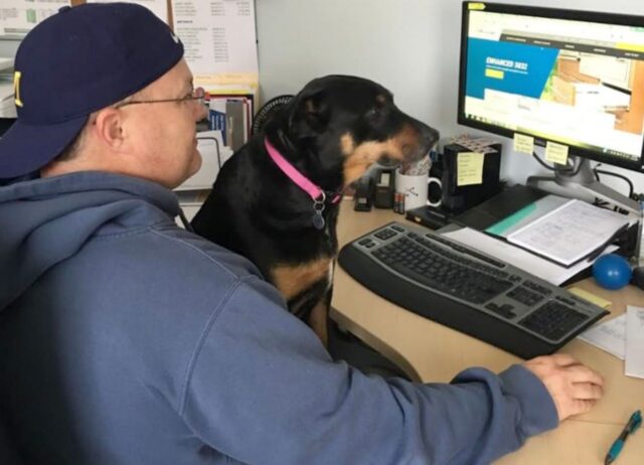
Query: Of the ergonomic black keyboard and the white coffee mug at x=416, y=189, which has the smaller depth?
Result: ergonomic black keyboard
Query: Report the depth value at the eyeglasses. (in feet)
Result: 4.8
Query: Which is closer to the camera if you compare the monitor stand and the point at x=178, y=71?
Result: point at x=178, y=71
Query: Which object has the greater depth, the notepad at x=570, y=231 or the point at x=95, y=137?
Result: notepad at x=570, y=231
